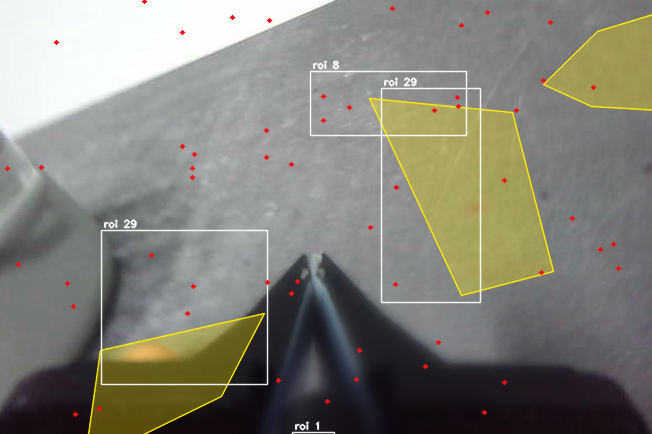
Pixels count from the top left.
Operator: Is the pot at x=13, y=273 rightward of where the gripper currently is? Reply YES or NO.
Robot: NO.
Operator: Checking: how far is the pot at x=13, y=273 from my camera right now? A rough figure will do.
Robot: Approximately 11 inches.
